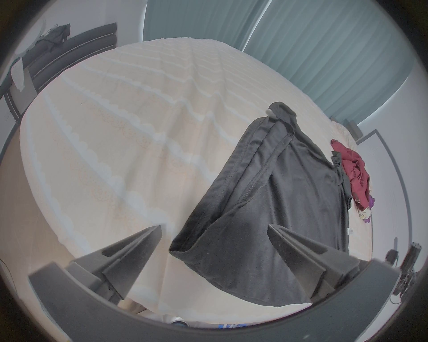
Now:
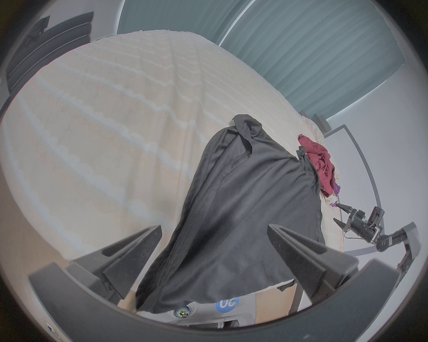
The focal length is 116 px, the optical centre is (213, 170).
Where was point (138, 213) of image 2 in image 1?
[133, 207]
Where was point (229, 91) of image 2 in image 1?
[253, 90]
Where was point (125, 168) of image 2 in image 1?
[129, 157]
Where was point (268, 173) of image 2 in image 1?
[300, 177]
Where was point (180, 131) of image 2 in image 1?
[195, 123]
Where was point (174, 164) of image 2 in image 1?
[185, 156]
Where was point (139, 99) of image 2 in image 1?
[156, 93]
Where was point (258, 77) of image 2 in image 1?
[284, 80]
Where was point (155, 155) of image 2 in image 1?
[163, 145]
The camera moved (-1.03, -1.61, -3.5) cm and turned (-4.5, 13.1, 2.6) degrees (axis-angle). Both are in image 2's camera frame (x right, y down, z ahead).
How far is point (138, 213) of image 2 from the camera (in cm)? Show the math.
In image 1: (133, 207)
Lens distortion: too large to triangulate
Depth ≈ 11.4 cm
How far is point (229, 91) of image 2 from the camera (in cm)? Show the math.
In image 1: (253, 90)
Lens distortion: too large to triangulate
Depth ≈ 34.2 cm
